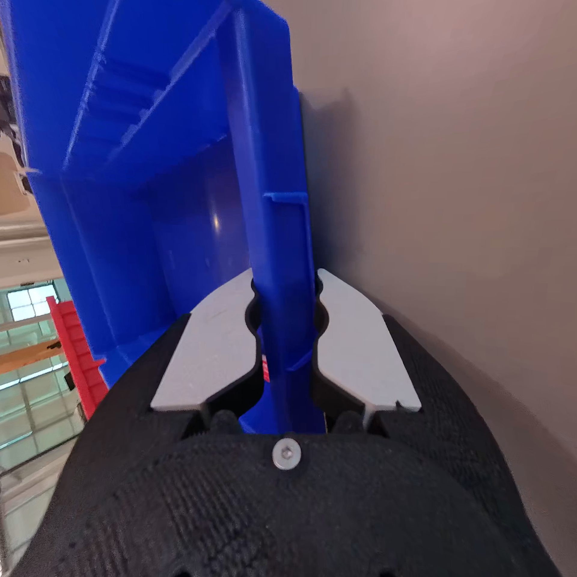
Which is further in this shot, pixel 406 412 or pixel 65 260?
pixel 65 260

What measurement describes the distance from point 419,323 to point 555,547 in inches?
4.05

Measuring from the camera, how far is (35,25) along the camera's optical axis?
89 millimetres

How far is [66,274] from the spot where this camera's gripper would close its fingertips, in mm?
266

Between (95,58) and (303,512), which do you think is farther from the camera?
(95,58)

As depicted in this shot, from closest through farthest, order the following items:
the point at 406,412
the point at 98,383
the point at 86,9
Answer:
the point at 406,412
the point at 86,9
the point at 98,383

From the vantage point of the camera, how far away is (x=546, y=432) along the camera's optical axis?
0.092 metres

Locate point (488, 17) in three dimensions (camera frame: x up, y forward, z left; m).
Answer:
(0.084, 0.075, -0.062)

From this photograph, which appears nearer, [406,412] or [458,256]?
[406,412]

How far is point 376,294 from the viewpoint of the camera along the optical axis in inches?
4.99

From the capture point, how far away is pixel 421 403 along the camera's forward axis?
64 millimetres

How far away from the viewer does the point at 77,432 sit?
14.793 ft

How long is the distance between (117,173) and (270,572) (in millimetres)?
310

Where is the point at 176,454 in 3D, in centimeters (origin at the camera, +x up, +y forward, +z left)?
(-3.4, 4.9, 2.3)

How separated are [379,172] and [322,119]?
42mm

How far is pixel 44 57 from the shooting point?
10.3cm

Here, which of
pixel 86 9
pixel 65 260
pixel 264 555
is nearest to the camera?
pixel 264 555

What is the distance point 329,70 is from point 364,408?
14.2cm

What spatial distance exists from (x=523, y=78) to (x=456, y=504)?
0.115 m

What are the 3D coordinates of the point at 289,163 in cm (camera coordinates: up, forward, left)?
(5.2, 10.1, 0.0)

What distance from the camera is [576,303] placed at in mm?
78

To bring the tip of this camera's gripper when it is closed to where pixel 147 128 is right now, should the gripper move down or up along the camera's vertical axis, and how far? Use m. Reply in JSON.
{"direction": "up", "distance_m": 0.095}

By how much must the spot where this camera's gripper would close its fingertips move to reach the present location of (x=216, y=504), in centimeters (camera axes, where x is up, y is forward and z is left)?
(-4.7, -10.1, 1.2)

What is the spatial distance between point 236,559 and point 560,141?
128 millimetres

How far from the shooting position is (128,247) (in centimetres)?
29.4

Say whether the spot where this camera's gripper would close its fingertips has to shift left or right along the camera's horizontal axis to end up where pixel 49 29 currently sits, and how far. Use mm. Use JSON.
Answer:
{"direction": "left", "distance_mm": 89}

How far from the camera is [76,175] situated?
0.243m
